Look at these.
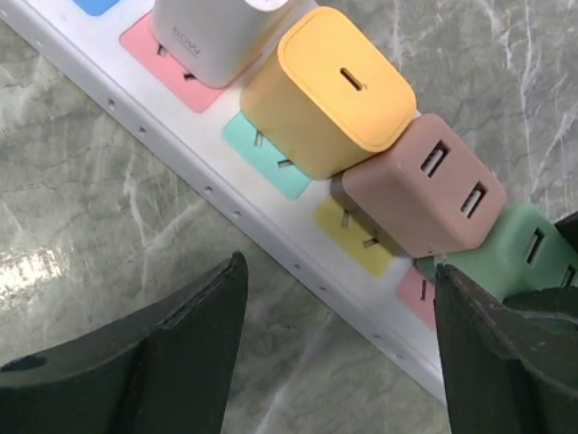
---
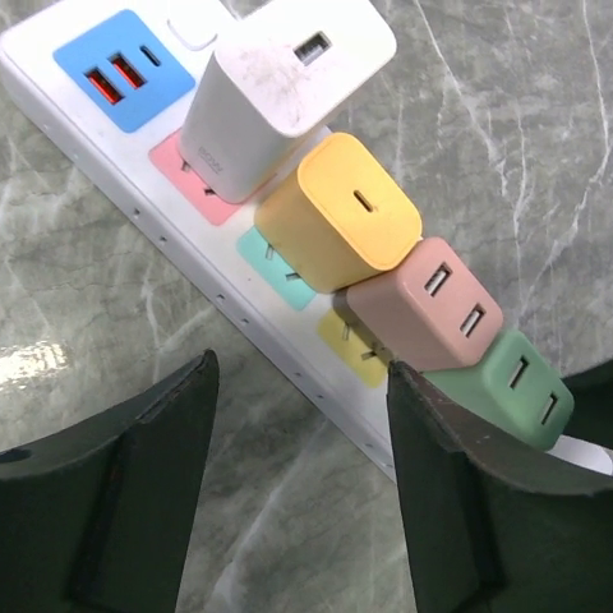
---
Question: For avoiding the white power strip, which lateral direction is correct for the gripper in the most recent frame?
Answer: Right

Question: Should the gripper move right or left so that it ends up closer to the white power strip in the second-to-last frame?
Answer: Right

